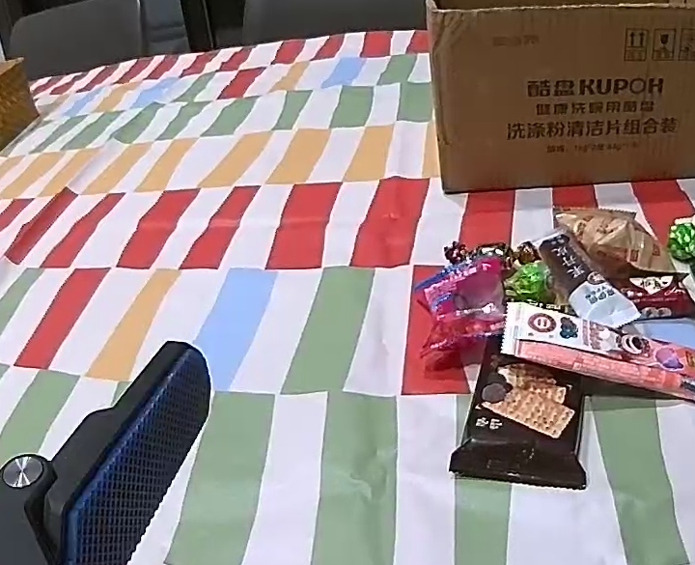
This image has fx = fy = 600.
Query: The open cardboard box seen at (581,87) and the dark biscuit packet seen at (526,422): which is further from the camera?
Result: The open cardboard box.
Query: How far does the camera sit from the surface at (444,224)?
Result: 17.0 inches.
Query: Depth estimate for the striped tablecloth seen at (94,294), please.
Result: 17.0 inches.
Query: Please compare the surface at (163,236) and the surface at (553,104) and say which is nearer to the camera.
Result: The surface at (553,104).
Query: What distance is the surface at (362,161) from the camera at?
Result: 20.7 inches.
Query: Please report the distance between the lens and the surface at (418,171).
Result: 19.5 inches.
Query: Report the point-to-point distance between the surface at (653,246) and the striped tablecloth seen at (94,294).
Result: 15.6 inches.
